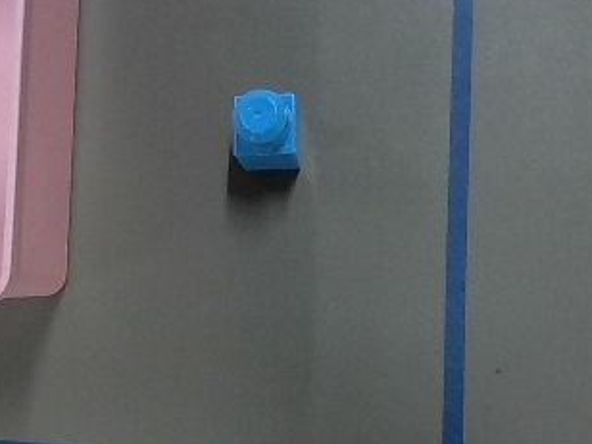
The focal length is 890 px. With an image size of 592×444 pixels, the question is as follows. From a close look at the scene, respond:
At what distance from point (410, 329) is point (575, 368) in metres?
0.080

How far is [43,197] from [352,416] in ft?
0.635

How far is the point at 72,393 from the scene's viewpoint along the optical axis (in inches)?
18.70

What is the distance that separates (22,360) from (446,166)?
0.828ft

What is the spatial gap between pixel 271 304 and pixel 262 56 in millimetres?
136

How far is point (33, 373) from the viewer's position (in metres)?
0.479

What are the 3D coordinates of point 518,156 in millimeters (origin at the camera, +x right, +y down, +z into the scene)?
(111, -33, 472)

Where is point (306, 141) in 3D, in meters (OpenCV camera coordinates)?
(0.005, -0.043, 0.483)

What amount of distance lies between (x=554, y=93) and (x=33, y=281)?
279 millimetres

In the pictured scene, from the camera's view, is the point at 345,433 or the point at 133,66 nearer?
the point at 345,433

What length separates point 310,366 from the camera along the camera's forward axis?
466mm

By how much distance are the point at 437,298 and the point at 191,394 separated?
0.137m

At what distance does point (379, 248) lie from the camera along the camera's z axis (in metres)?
0.471

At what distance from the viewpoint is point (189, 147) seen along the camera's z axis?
0.488 m

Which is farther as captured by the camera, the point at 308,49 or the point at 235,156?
the point at 308,49

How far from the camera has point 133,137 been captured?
19.35 inches

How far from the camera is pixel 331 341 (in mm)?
467

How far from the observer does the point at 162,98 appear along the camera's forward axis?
0.493 m

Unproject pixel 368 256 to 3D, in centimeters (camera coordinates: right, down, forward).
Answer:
(3.7, 1.8, 47.1)

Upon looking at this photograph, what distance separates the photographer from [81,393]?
1.557 ft

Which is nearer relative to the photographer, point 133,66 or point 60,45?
point 60,45
